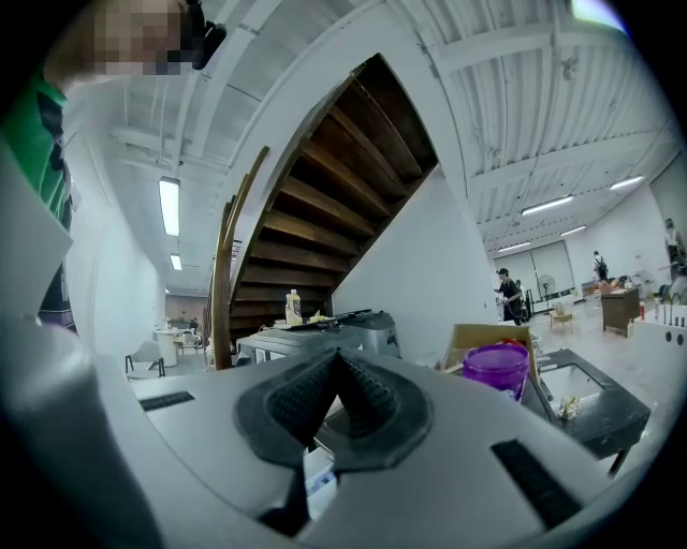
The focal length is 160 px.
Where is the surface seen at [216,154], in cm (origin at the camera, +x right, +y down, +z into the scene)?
(-122.9, -114.5, 115.6)

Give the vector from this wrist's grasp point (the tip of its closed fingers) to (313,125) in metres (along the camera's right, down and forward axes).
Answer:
(-0.151, -0.894, 0.642)

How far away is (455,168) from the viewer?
4.408 feet

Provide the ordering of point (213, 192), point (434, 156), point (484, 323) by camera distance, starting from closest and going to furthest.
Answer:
point (484, 323) < point (434, 156) < point (213, 192)

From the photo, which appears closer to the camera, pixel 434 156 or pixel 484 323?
pixel 484 323

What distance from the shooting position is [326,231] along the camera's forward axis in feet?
5.100

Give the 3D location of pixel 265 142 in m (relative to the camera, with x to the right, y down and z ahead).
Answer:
(-0.572, -0.977, 0.972)

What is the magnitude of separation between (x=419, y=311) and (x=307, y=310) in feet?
4.784

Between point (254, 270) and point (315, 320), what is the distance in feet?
3.172

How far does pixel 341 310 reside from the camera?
2087 mm

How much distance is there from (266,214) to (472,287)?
179.0 centimetres

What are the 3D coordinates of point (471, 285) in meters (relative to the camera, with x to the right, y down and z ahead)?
(1.183, 0.133, 1.243)

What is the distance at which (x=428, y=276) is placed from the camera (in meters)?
1.483

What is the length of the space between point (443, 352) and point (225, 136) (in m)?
2.811

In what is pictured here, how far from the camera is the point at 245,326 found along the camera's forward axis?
1.723 metres

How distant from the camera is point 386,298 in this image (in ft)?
5.643

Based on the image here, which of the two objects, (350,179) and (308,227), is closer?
(350,179)

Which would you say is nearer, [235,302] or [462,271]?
[462,271]

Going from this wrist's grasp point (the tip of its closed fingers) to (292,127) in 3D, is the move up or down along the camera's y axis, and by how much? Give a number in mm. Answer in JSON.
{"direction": "up", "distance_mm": 1068}

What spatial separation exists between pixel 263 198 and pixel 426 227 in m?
1.511

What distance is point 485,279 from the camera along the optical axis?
143.1cm

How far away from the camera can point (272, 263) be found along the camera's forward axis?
1534 mm

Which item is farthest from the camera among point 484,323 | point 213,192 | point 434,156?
point 213,192

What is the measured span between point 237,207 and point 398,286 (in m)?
1.738

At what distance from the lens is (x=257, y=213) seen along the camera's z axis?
1.040 metres

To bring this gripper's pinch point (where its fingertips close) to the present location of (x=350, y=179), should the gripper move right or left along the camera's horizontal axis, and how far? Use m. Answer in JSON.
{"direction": "right", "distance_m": 0.079}

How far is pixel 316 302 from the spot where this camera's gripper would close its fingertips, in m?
2.258
